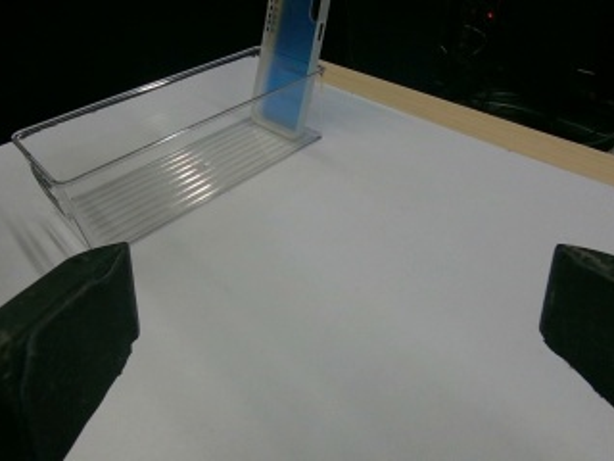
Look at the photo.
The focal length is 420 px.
Question: Find the distance between the spot at pixel <187, 156> and the camera. I need it in cm.
Answer: 41.3

Question: In this picture, how far from the camera is the bin near <154, 162>? I need it in cm.
Answer: 40.7

Question: Tell me the distance from the camera to the spot at pixel <549, 110>. I need it in cm.
Answer: 163.5

Question: How much farther than the spot at pixel <265, 104> is the spot at pixel <194, 89> from the camera? I need it in cm.
Answer: 10.4

Question: distance camera the spot at pixel <467, 98>
I need it in cm.
Answer: 183.7

